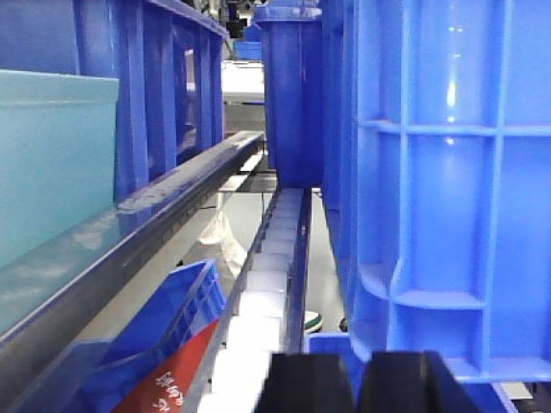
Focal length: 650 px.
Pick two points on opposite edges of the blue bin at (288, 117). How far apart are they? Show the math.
Real size ≈ 18.0 cm
Edge pixels: (287, 0), (289, 185)
Size in pixels = √((289 − 287)² + (185 − 0)²) = 185 px
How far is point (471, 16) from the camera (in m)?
0.198
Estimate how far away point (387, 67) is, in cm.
21.6
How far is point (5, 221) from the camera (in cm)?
31.6
